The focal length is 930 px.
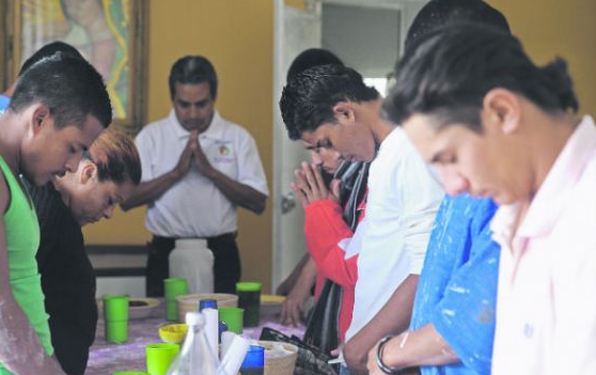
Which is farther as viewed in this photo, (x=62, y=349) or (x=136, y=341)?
(x=136, y=341)

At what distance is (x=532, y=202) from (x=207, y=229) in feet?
11.0

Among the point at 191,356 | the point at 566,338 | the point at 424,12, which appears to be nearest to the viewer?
the point at 566,338

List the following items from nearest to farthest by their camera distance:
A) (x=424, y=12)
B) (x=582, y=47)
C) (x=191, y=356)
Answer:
1. (x=191, y=356)
2. (x=424, y=12)
3. (x=582, y=47)

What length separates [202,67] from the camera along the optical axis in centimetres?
423

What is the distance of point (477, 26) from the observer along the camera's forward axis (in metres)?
1.16

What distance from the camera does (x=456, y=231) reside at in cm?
142

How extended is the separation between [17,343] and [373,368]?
59cm

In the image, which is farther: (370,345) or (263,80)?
(263,80)

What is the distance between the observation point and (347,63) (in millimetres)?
5877

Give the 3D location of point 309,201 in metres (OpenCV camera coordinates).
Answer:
(0.03, 0.04, 2.46)

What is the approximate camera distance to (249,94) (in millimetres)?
5155

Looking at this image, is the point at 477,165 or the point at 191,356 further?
the point at 191,356

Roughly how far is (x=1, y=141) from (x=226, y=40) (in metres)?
3.65

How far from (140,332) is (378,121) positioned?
0.96m

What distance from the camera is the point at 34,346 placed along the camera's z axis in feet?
5.04

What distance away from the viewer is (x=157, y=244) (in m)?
4.31

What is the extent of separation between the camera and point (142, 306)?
289 cm

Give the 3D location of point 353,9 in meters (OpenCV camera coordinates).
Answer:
(0.34, -1.09, 5.72)

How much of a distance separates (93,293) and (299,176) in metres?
0.69

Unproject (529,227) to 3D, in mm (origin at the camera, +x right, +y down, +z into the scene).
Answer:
(275, 47, 1125)

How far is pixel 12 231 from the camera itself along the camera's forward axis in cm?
151

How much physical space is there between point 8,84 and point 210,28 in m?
1.16
